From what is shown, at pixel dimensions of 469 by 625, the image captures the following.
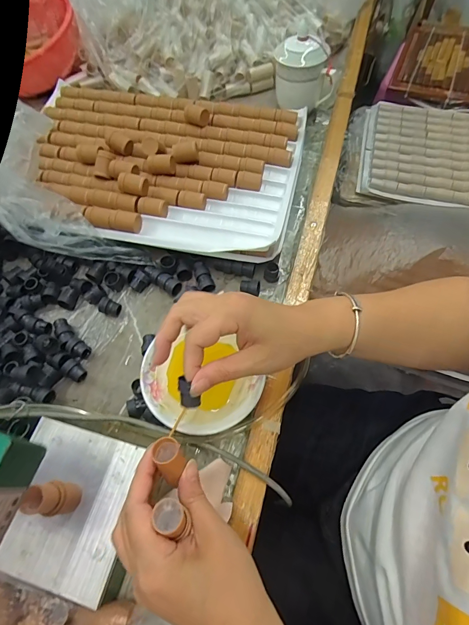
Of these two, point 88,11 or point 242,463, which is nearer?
point 242,463

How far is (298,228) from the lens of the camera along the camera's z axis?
0.495 meters

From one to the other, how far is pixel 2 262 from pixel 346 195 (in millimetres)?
704

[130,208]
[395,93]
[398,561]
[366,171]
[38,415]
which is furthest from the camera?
[395,93]

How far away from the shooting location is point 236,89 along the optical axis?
0.633 meters

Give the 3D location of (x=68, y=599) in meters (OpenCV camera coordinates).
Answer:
(-0.133, 0.229, 0.273)

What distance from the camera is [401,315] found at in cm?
31.4

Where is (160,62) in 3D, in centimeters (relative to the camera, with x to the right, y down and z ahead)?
(-13.4, -44.9, 61.4)

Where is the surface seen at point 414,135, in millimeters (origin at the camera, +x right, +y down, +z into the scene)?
(430, -424, 817)

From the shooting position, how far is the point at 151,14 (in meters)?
0.576

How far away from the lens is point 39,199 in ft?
1.370

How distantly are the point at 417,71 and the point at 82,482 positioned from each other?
1.293m

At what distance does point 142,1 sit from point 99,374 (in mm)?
614

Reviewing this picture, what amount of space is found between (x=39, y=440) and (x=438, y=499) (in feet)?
1.143

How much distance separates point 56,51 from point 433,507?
850 millimetres

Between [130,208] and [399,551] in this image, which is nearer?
[399,551]

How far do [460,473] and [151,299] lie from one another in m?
0.365

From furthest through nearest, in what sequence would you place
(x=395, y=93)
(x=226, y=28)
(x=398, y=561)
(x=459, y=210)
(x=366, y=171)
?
(x=395, y=93) > (x=366, y=171) > (x=459, y=210) > (x=226, y=28) > (x=398, y=561)

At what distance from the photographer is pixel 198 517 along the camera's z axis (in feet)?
0.802

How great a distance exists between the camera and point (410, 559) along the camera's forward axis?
0.873ft

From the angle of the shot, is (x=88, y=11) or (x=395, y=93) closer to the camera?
(x=88, y=11)

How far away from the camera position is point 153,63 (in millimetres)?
616

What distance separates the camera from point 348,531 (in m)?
0.349
